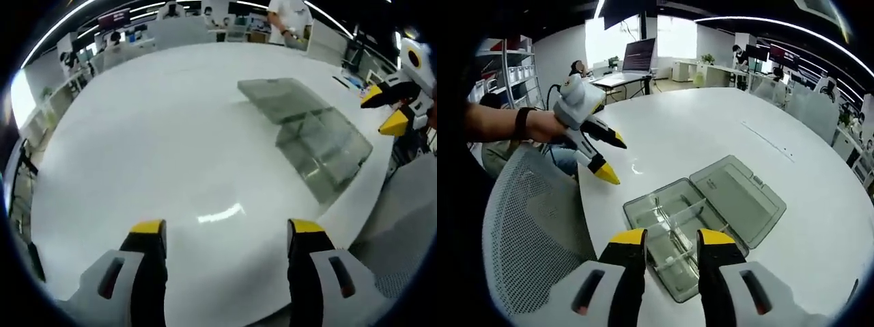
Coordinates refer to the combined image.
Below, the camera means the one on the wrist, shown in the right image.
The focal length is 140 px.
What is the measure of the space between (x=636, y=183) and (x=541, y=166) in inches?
8.07

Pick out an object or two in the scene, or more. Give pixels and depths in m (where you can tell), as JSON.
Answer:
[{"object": "white counter", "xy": [710, 136], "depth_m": 0.425}, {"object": "clear box", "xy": [672, 232]}]

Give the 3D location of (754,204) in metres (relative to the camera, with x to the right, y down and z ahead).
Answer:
(0.151, 0.066, 0.209)

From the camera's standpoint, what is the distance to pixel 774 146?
400mm

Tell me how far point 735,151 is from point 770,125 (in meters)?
0.36

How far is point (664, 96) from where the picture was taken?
732mm

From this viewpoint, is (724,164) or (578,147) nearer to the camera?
(578,147)

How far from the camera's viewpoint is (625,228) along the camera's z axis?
223mm

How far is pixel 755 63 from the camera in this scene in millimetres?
2808

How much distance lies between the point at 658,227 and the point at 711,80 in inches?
187.03

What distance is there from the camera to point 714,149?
37.8 centimetres

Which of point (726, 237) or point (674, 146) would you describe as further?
point (674, 146)

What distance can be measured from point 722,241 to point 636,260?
0.06m

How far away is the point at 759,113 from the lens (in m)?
0.62

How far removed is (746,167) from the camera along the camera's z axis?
10.20 inches

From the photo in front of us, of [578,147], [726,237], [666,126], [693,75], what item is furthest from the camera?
[693,75]

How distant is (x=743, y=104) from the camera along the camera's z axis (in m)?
0.69

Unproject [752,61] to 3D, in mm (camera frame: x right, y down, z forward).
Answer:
(2575, -3121, 2852)
